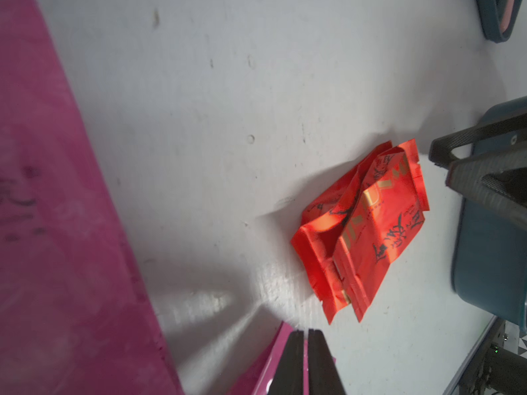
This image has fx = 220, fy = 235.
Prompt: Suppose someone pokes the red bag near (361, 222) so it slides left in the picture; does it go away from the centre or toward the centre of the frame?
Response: Toward the centre

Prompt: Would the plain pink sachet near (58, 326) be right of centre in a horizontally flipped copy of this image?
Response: Yes

